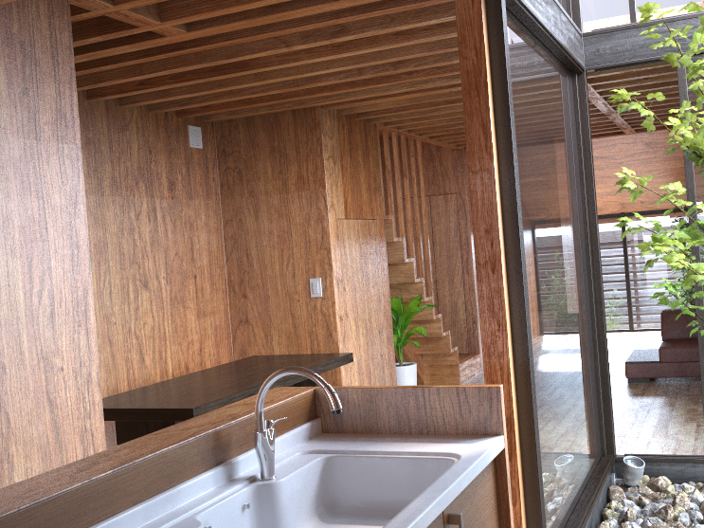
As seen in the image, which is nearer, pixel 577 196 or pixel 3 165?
pixel 3 165

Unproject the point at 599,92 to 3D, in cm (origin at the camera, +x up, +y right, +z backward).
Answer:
(121, 175, -588)

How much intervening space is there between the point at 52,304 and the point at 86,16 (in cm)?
118

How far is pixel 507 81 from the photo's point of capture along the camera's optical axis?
3029mm

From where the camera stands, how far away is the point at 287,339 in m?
5.75

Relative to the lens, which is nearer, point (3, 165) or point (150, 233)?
point (3, 165)

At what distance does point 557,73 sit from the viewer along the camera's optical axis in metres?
4.43

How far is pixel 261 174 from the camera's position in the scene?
5.77 m

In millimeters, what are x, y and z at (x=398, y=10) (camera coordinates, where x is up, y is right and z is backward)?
(1034, 190, -3422)

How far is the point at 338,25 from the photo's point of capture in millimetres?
3788

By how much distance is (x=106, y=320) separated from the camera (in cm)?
477

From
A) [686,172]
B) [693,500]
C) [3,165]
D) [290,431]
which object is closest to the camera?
[290,431]

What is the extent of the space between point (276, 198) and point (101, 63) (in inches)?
76.1

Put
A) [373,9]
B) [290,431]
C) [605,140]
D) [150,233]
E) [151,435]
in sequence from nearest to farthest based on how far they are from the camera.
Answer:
[151,435], [290,431], [373,9], [150,233], [605,140]

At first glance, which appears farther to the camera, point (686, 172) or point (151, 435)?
point (686, 172)

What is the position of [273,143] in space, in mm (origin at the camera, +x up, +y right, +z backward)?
(820, -535, -5726)

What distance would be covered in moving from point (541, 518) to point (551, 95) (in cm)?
216

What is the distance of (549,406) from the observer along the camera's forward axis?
12.0 feet

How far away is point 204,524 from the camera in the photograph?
182 cm

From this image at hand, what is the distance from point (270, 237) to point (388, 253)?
1.41m

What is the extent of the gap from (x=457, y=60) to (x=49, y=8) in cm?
229

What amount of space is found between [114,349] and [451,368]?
12.9 feet

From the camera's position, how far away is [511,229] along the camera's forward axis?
3048 mm
